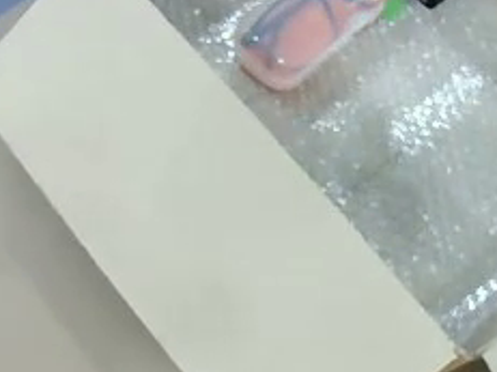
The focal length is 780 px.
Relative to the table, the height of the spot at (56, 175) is 0.053m.
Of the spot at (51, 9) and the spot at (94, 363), the spot at (94, 363) is lower.
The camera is 0.494m above the table.
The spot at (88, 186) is 0.058m above the table.
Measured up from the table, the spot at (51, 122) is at 0.060m.
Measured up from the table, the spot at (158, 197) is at 0.071m.
